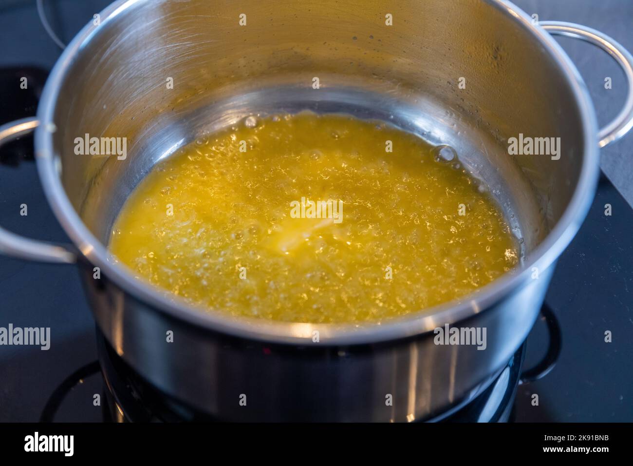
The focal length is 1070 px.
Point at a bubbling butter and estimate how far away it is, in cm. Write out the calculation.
Position in the image: (312, 223)
Edges: (119, 217), (508, 229)
Size in the image = √((508 − 119)² + (229 − 217)²) = 389 px
Real size ≈ 17.0 cm
Distance from the camera = focal length × real size / size in the image = 1070 × 17.0 / 389 = 46.8 cm
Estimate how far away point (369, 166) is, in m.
0.500
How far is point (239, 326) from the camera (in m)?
0.337
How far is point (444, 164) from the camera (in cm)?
50.5
